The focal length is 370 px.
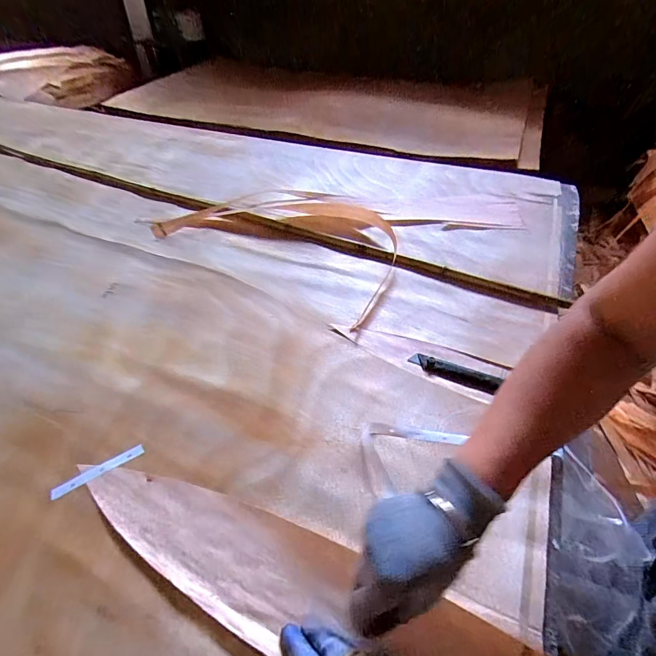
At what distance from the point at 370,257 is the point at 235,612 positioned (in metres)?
0.56

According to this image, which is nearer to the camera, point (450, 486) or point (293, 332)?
point (450, 486)

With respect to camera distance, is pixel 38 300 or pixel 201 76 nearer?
pixel 38 300

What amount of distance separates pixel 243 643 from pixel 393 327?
16.61 inches

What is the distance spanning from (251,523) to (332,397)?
0.18m

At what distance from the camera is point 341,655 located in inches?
11.60

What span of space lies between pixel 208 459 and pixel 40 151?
1153mm

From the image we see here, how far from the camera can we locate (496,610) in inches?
13.51

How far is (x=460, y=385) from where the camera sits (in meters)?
0.51

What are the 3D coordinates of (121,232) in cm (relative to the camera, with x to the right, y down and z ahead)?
(-45.1, -20.7, 80.0)

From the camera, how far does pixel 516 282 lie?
649mm

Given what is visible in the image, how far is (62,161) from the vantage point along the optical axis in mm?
1041

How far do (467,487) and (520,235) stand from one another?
0.61m

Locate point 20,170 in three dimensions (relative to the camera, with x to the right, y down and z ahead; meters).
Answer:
(-0.871, -0.446, 1.041)

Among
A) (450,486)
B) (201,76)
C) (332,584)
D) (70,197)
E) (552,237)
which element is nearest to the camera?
(450,486)

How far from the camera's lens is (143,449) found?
1.499ft

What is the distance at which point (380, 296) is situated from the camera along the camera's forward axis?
2.051ft

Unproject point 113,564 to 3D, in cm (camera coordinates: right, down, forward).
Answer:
(-22.0, 24.2, 37.7)

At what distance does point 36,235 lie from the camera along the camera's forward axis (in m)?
0.81

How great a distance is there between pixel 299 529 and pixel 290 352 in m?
0.24

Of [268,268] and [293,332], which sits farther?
[268,268]

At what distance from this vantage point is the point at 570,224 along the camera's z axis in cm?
77.8

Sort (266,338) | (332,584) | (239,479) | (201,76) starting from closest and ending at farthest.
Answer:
(332,584), (239,479), (266,338), (201,76)
